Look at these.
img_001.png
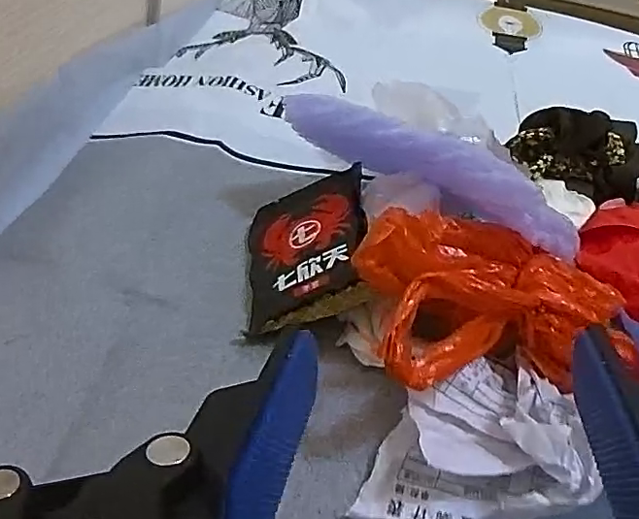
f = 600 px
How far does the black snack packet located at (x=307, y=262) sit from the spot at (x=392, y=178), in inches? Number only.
2.0
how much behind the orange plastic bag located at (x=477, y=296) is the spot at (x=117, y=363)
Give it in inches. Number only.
1.8
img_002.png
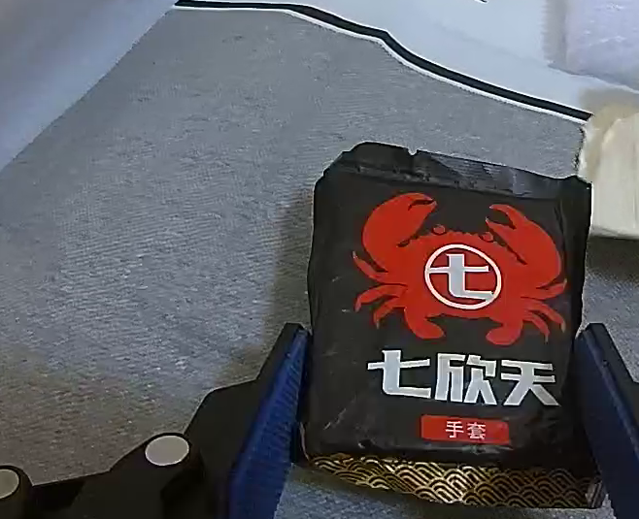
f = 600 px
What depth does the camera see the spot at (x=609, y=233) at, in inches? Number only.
5.7
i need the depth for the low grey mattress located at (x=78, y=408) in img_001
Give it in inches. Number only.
8.8
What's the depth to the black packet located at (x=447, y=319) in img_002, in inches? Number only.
4.7
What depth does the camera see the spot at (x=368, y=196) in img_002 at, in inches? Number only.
5.4
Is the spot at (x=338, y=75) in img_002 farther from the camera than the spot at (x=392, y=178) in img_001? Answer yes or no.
No.
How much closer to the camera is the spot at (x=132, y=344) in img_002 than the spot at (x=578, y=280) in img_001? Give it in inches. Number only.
2.9
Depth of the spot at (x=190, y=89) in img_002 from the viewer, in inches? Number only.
7.8
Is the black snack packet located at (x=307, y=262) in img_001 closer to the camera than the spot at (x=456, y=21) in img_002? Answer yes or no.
No.
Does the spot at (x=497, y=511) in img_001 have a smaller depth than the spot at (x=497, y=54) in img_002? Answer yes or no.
Yes.
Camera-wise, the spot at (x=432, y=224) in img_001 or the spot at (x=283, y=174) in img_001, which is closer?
spot at (x=432, y=224) in img_001
